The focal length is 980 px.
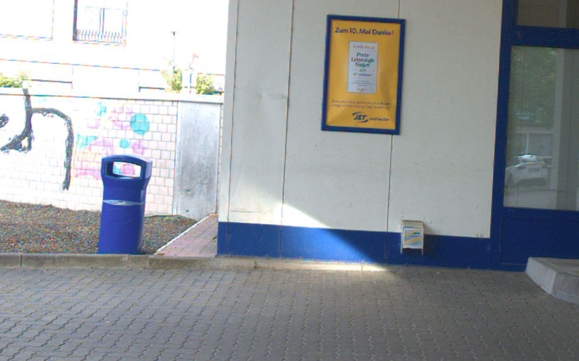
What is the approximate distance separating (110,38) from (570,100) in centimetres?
3241

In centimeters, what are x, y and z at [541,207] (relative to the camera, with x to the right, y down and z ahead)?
(240, 24, 927)

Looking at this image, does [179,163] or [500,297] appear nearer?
[500,297]

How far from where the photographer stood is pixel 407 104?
9196 mm

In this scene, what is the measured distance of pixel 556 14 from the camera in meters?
9.23

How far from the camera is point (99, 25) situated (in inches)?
1563

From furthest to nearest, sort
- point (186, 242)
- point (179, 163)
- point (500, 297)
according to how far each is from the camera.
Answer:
1. point (179, 163)
2. point (186, 242)
3. point (500, 297)

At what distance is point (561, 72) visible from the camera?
924 centimetres

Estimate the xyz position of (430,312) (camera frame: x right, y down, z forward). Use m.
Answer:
(1.08, 0.96, 7.49)

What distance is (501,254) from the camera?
9257mm

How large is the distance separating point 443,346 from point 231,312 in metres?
1.69

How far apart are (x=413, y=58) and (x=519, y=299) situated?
7.98 ft

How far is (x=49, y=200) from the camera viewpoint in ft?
52.3

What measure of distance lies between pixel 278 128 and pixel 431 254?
72.3 inches

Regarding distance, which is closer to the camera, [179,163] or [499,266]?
[499,266]

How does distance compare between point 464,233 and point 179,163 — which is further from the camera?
point 179,163

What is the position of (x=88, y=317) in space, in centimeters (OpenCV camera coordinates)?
(-147, 96, 724)

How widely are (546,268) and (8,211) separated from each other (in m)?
8.77

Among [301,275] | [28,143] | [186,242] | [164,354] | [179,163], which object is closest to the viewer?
[164,354]

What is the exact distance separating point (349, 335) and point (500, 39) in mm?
3663

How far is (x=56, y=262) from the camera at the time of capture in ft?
30.6

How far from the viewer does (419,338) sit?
6.71 metres

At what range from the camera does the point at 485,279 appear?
889cm
